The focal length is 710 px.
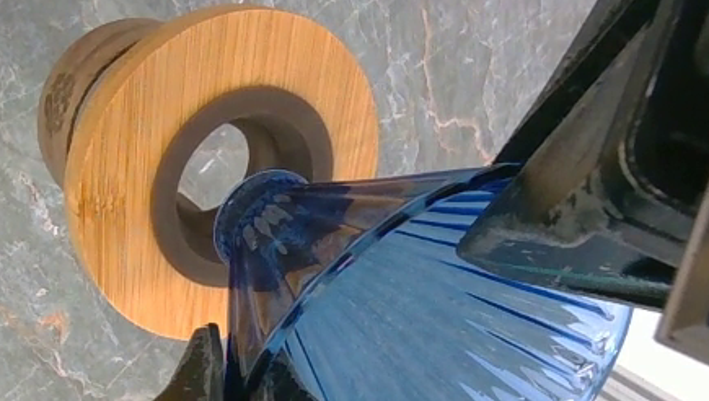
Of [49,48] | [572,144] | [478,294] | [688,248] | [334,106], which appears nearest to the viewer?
[688,248]

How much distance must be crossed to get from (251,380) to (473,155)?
16.25 inches

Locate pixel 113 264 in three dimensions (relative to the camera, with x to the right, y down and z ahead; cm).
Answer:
(-6.5, 1.7, 18.2)

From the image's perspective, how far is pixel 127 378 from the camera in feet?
1.246

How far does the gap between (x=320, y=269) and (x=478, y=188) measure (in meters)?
0.036

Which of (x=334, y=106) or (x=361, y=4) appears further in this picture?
(x=361, y=4)

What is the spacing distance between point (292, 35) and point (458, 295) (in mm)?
82

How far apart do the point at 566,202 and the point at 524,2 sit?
410mm

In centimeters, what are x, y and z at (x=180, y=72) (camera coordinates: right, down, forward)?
(-4.4, -3.2, 17.6)

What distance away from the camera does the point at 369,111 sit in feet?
0.734

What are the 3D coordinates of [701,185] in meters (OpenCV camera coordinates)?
(0.031, -0.001, 0.070)

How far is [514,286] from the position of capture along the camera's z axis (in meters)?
0.172

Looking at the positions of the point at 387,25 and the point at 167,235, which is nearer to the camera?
the point at 167,235

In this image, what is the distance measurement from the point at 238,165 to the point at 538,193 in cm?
27.8

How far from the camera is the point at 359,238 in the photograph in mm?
132

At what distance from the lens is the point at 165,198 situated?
0.185 m

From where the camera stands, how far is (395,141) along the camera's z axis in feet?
1.476

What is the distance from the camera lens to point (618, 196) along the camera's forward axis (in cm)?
7.5

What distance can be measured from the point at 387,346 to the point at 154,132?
81 millimetres

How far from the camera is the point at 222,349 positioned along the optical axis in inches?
4.90

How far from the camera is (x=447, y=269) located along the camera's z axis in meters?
0.178

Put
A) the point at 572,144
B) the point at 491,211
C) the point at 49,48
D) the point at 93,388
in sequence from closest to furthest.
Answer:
the point at 572,144
the point at 491,211
the point at 49,48
the point at 93,388

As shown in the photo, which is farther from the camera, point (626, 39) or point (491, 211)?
point (491, 211)
